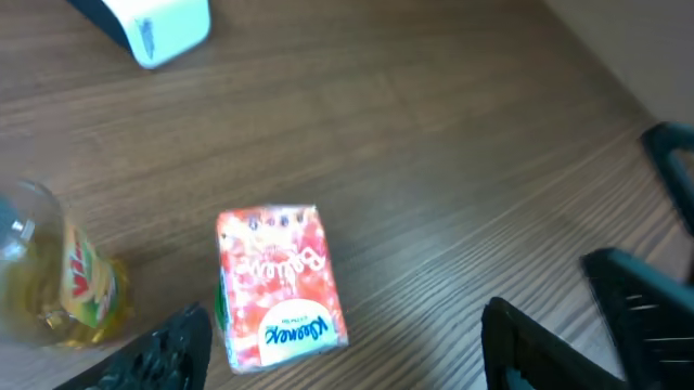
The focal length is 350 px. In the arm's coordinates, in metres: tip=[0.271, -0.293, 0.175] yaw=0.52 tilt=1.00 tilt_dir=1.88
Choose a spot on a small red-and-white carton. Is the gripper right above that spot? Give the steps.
Small red-and-white carton: pixel (280, 291)
Going straight down, the gripper lands at: (291, 349)
Gap right in the picture ≈ -0.008 m
Gap up in the picture ≈ 0.026 m
Picture right, in the arm's axes = (cos(yaw), sin(yaw)) = (cos(0.52), sin(0.52)) = (0.868, 0.497)
Picture up, in the arm's axes = (-sin(yaw), cos(yaw)) = (-0.497, 0.868)
Move = gap right · picture right + gap up · picture up = -0.008 · (0.868, 0.497) + 0.026 · (-0.497, 0.868) = (-0.020, 0.019) m
Goal = tip + move = (0.271, -0.293) + (-0.020, 0.019) = (0.251, -0.274) m
Length of the move = √((-0.020)² + 0.019²) = 0.028 m
Lined up (within 0.02 m)? 0.028 ≥ 0.02, so no
